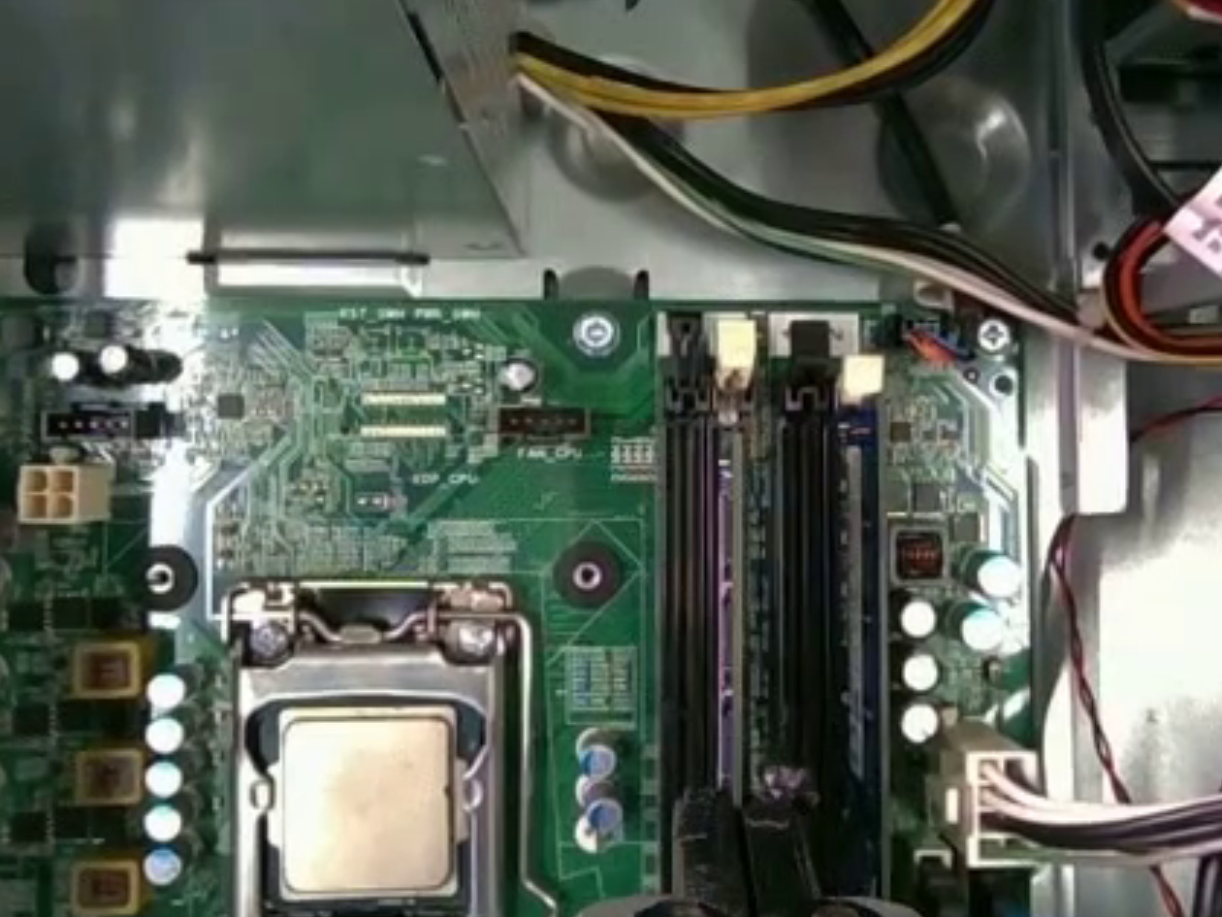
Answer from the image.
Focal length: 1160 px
Looking at the picture, what's the actual width of the square silver processor at pixel (365, 825)?
A: 0.016 m
B: 0.009 m
C: 0.056 m
D: 0.030 m
=> D: 0.030 m
Give me the depth of the square silver processor at pixel (365, 825).
A: 0.198 m
B: 0.133 m
C: 0.293 m
D: 0.090 m
=> A: 0.198 m
